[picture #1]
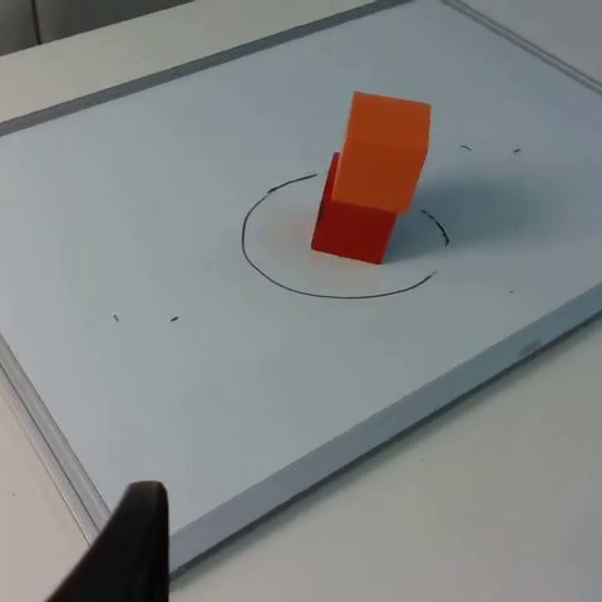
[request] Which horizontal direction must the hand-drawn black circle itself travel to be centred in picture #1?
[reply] left
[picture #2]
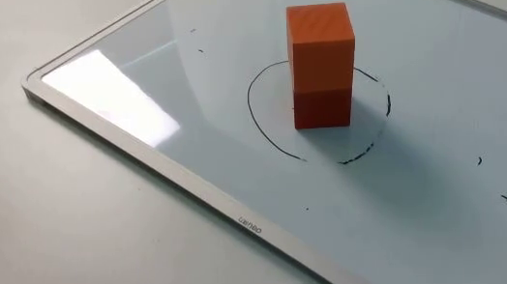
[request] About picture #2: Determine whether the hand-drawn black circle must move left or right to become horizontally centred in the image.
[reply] left
